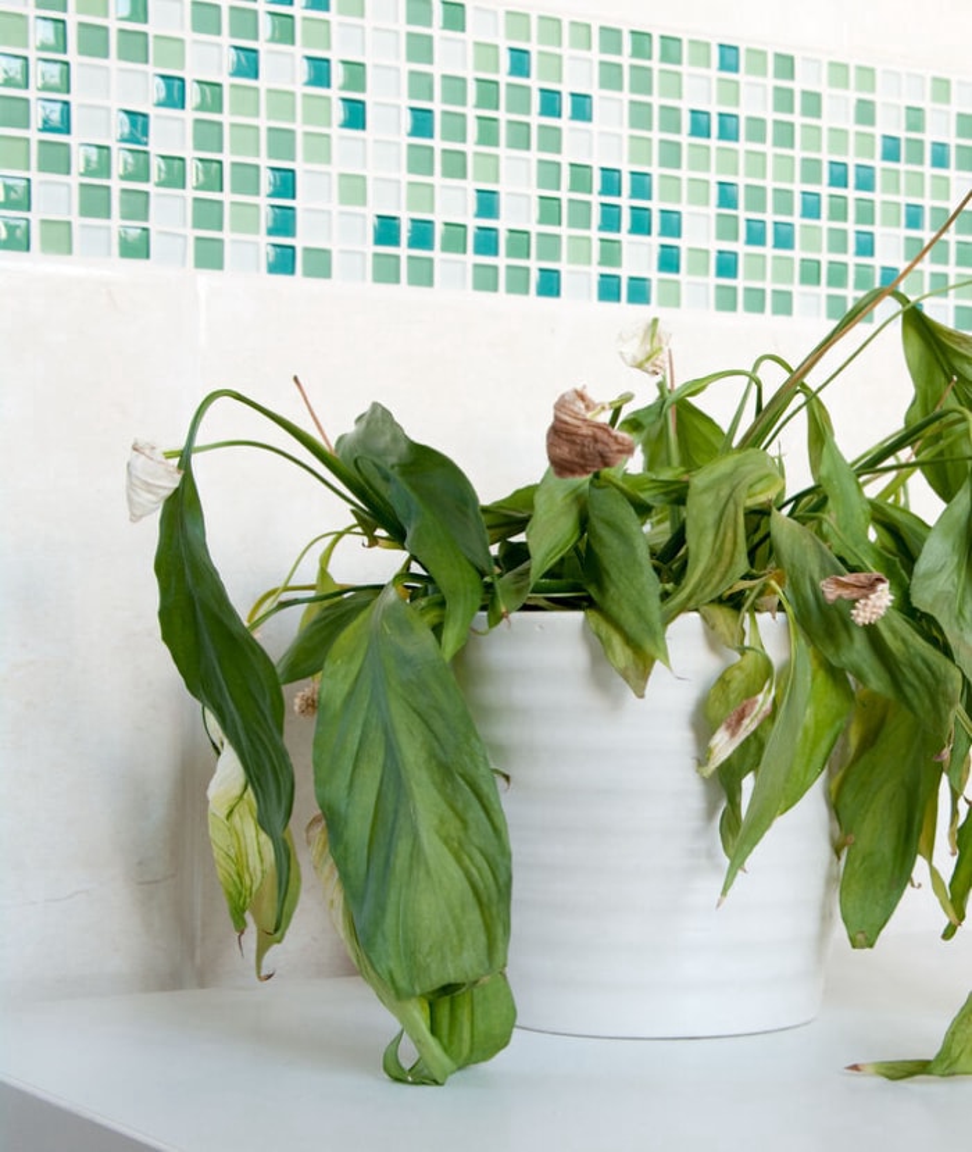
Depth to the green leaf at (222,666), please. 78.0 centimeters
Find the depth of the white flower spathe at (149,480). 78.2 centimeters
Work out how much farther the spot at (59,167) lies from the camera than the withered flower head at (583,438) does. 20.9 centimeters
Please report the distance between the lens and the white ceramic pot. 80.3 centimeters
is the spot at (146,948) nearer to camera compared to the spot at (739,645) nope
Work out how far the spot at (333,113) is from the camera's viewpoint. 103.4 centimeters
